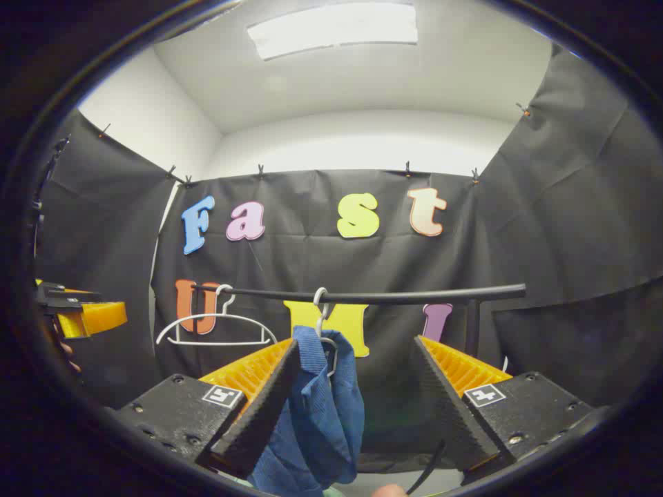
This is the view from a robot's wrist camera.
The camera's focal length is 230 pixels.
Give me the depth of the rail at (380, 297). No need to be exact. Answer in a sentence.
The z-distance from the camera to the rail at (380, 297) is 28 centimeters.
Give me the depth of the point at (407, 98). No need to be exact. Answer in a sentence.
The z-distance from the camera to the point at (407, 98) is 157 centimeters.
Give me the depth of the point at (180, 317). No need to be exact. Answer in a sentence.
The z-distance from the camera to the point at (180, 317) is 77 centimeters.
Give me the depth of the point at (396, 94). No need to be exact. Answer in a sentence.
The z-distance from the camera to the point at (396, 94) is 154 centimeters.
Give me the depth of the point at (317, 280). No need to be exact. Answer in a sentence.
The z-distance from the camera to the point at (317, 280) is 86 centimeters.
